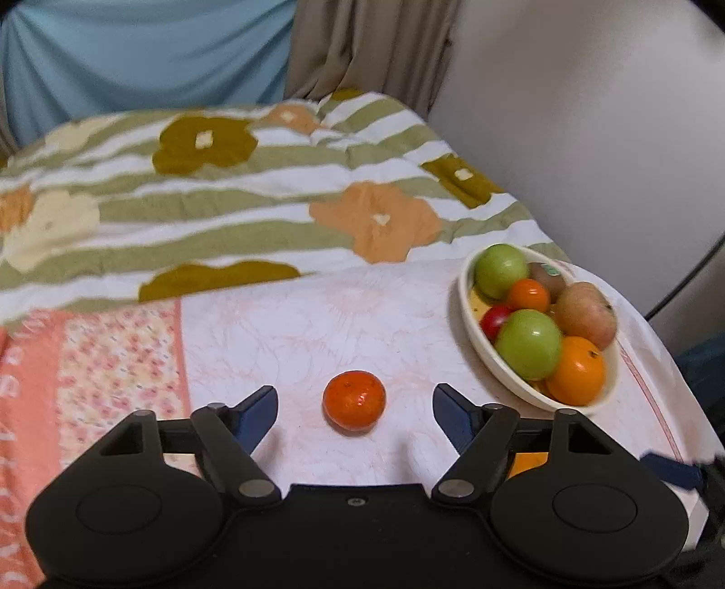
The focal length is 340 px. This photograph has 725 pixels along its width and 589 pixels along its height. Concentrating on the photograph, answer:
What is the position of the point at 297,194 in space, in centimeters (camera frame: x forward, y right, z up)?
(66.2, -12.2, 25.1)

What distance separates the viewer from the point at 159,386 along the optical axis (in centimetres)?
19.7

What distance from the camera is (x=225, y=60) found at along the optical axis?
929mm

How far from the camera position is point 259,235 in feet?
1.826

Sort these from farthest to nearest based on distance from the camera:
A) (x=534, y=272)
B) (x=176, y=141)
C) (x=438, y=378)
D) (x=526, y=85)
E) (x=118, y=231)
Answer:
(x=526, y=85) > (x=176, y=141) > (x=118, y=231) > (x=534, y=272) > (x=438, y=378)

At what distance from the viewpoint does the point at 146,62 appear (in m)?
0.773

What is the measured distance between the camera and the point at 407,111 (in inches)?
37.26

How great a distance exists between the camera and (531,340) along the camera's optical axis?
0.726 ft

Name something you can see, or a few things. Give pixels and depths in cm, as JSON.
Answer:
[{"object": "striped flowered quilt", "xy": [226, 190], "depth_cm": 61.2}, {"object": "pale wall", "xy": [589, 113], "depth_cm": 67.8}, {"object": "small mandarin", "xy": [355, 400], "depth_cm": 19.5}, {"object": "bowl", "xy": [467, 317], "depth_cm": 25.6}]

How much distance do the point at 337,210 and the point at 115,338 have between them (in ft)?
1.727

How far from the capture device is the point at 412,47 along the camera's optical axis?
1.013m

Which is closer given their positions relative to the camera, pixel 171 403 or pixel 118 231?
pixel 171 403

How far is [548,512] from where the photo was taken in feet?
0.159

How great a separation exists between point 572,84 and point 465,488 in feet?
3.767

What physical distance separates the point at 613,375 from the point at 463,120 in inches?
47.66

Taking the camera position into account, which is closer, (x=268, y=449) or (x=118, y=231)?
(x=268, y=449)

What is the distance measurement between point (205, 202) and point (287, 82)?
762 millimetres

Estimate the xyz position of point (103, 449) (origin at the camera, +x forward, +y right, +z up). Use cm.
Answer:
(6.8, -6.9, -3.7)
